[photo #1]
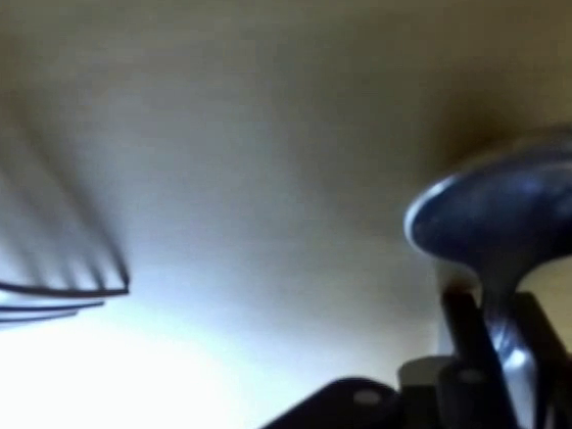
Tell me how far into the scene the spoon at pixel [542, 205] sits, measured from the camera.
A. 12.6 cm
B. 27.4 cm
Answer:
A
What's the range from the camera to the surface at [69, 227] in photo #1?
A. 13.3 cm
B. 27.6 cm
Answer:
A
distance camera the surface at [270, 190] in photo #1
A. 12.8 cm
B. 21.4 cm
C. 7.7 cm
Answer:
A
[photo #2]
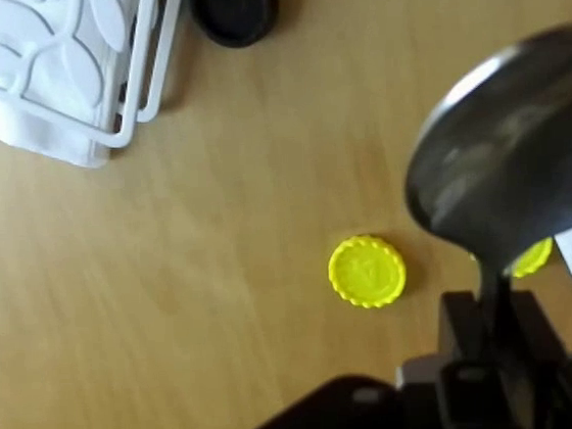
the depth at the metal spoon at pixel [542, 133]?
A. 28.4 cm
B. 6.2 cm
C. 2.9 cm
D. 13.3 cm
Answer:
D
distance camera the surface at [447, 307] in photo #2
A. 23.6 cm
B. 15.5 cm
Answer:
B
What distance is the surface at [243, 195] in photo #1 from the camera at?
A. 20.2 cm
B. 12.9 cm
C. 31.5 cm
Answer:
B
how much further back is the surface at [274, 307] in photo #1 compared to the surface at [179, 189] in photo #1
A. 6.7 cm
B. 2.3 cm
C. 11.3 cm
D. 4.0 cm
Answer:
D
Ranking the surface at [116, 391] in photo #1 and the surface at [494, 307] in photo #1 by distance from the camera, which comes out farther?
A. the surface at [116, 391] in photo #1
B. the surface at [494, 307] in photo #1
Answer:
A
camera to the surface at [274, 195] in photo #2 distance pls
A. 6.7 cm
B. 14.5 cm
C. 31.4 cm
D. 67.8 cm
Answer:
C
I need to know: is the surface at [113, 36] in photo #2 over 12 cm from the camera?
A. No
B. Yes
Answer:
B
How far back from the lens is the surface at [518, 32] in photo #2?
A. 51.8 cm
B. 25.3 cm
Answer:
B
